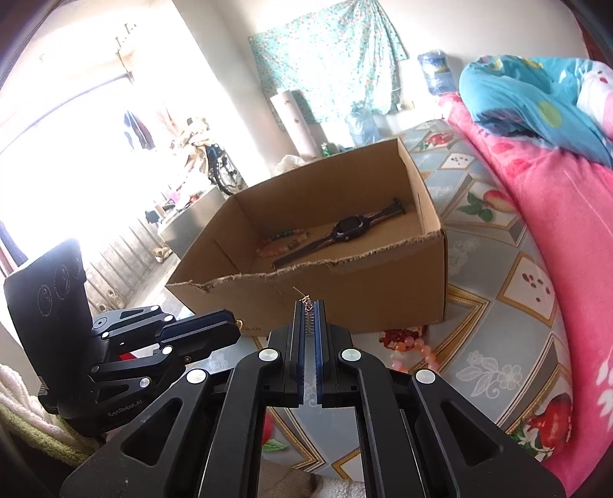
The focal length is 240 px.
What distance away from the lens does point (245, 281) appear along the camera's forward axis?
19.1 cm

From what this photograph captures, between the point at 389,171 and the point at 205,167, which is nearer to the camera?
the point at 389,171

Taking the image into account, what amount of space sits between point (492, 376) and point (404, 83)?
6.953ft

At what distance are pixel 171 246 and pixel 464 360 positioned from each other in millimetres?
1694

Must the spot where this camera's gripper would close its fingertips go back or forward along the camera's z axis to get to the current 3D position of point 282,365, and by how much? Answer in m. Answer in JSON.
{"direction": "back", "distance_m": 0.055}

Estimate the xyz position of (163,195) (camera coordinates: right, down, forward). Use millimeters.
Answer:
(-1538, -574, 2004)

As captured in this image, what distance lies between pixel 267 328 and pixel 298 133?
2007 millimetres

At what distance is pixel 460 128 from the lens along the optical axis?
0.473 meters

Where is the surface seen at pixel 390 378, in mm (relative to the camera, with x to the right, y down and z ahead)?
(25, 41, 66)

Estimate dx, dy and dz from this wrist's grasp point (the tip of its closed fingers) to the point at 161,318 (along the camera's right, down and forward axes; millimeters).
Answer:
(-112, 12, 12)

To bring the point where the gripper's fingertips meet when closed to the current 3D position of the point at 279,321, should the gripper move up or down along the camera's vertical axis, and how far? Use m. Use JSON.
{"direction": "down", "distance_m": 0.036}

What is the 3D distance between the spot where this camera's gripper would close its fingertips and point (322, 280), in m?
0.047

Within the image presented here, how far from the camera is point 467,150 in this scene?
35.9 centimetres

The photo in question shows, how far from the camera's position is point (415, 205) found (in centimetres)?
32.9

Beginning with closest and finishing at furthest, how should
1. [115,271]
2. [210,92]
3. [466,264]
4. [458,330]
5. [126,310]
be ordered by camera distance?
[126,310] → [458,330] → [466,264] → [210,92] → [115,271]

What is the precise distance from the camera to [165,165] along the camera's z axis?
1948mm

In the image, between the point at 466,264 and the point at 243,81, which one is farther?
the point at 243,81

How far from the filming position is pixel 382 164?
1.011 feet

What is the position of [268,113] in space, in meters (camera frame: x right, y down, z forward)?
(-0.422, -1.307, 1.915)

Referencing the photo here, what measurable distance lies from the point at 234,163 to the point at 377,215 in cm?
189.2

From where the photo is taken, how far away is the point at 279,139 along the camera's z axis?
2019 mm

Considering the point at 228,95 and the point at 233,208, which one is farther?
the point at 228,95

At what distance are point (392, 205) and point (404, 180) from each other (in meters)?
0.044

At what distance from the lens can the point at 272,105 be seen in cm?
191.8

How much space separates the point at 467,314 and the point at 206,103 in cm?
215.5

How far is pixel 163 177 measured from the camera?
6.520ft

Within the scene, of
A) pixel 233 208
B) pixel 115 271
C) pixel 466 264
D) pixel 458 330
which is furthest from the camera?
pixel 115 271
